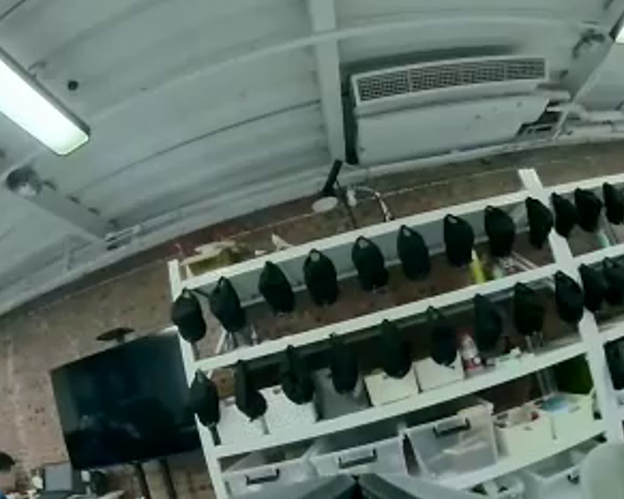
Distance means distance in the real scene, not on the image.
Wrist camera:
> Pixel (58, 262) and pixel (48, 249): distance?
0.2m
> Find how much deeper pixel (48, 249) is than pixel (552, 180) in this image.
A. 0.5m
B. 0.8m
A. 0.5m
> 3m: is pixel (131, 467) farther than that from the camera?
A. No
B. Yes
A. No
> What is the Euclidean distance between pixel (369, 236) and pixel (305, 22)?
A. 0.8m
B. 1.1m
B. 1.1m
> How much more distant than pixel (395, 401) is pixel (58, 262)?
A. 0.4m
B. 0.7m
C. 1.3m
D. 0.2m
C. 1.3m
